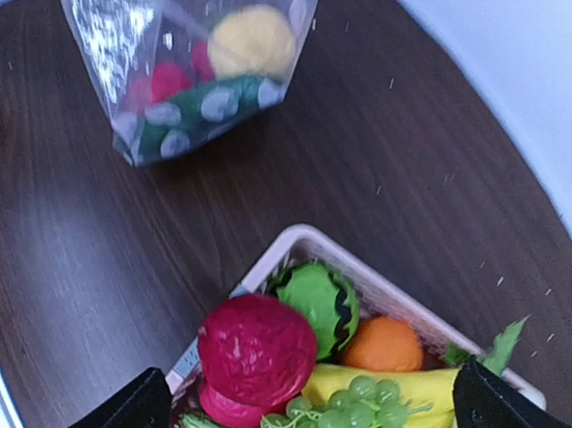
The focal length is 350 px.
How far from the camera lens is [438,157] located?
0.39 metres

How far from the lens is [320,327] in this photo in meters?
0.24

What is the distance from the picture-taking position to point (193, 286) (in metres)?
0.32

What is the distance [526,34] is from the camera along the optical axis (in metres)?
0.35

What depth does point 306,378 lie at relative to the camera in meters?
0.19

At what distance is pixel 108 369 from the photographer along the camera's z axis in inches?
11.26

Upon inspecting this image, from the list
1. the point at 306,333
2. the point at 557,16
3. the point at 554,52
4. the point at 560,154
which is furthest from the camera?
the point at 560,154

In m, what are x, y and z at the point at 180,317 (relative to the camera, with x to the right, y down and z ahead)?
(-0.099, 0.096, 0.310)

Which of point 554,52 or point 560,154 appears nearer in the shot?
point 554,52

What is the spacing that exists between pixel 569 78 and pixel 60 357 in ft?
2.17

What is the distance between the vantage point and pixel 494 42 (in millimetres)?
400

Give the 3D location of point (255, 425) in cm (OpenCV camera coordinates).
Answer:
(-2.5, 15.7, 23.0)

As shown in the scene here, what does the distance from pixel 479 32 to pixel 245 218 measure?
1.397ft

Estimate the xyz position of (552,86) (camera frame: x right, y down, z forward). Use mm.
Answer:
(350, -166, 350)

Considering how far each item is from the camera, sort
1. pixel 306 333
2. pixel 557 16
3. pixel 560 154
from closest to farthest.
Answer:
pixel 306 333, pixel 557 16, pixel 560 154

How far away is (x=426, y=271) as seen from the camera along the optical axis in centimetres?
34.6

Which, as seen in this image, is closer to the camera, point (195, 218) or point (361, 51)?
point (195, 218)

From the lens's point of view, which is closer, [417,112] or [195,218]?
[195,218]

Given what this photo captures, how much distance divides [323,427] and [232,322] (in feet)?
0.28

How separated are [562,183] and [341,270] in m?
0.38

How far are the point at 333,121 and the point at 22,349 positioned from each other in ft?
1.40

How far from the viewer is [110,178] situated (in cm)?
34.3

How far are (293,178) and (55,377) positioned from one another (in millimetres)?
324
